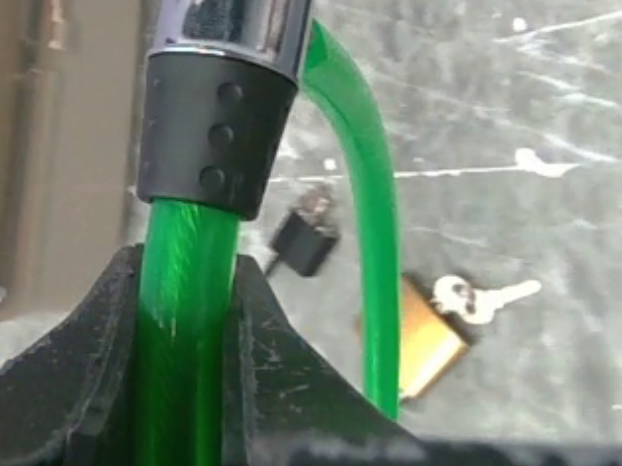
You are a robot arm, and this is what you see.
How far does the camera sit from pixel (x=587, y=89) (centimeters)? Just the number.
47.4
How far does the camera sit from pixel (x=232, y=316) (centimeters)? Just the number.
11.0
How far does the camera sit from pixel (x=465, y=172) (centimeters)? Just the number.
50.3
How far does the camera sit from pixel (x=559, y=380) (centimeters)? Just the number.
46.4
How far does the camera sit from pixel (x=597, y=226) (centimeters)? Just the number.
46.2
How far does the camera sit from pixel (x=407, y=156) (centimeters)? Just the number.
52.3
